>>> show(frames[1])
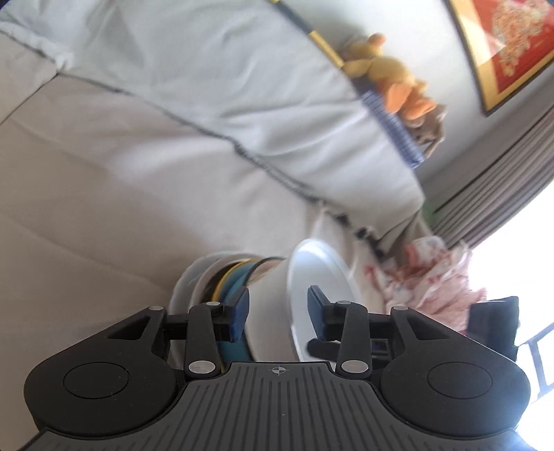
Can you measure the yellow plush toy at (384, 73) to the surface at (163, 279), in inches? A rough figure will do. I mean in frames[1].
23 inches.

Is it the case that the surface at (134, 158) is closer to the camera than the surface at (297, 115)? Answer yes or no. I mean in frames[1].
Yes.

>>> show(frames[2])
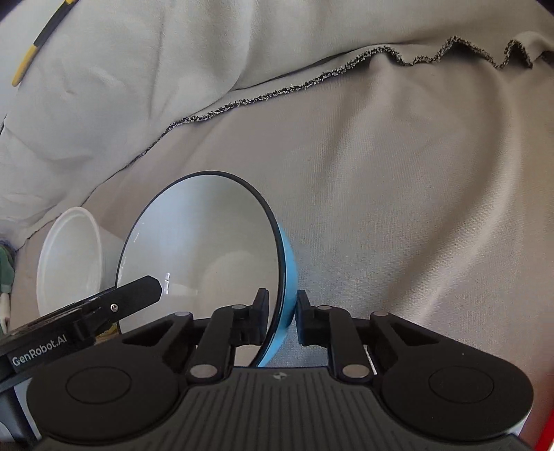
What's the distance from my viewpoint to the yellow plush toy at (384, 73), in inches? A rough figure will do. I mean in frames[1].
18 inches.

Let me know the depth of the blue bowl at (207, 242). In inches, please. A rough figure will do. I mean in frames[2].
7 inches.

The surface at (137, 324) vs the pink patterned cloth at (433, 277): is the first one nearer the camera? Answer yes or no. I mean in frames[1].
Yes.

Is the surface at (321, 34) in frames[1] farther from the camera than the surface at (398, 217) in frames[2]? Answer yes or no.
Yes.

